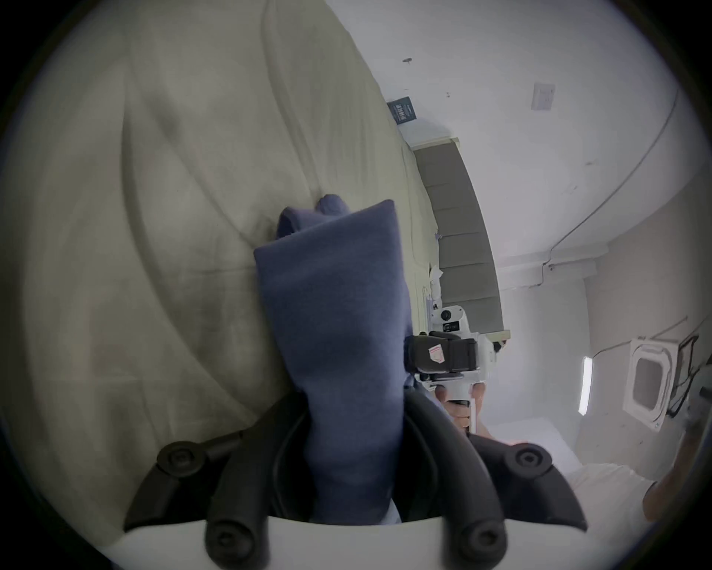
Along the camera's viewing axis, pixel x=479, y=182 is 57.0 inches out.
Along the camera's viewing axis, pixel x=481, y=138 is 40.8 inches out.
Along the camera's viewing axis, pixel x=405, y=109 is 34.7 inches out.
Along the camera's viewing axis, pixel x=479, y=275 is 35.1 inches out.
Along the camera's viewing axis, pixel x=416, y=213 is 24.3 inches out.
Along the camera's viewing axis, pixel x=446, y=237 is 38.2 inches out.
